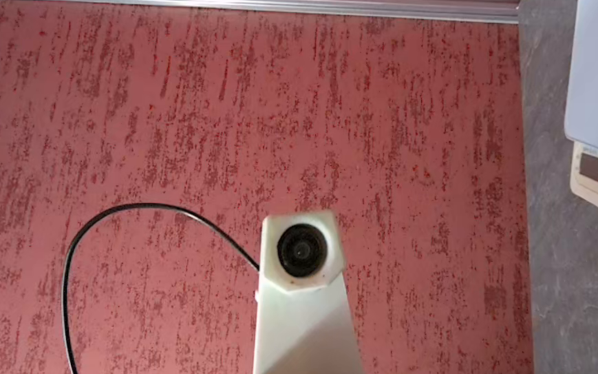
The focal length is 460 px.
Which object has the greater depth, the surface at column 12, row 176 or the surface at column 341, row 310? the surface at column 12, row 176
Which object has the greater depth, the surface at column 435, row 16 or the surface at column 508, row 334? the surface at column 435, row 16
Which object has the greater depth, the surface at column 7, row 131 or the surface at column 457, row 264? the surface at column 7, row 131
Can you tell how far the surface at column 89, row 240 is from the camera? about 69.2 cm
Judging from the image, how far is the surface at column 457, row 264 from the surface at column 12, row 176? about 63.4 cm
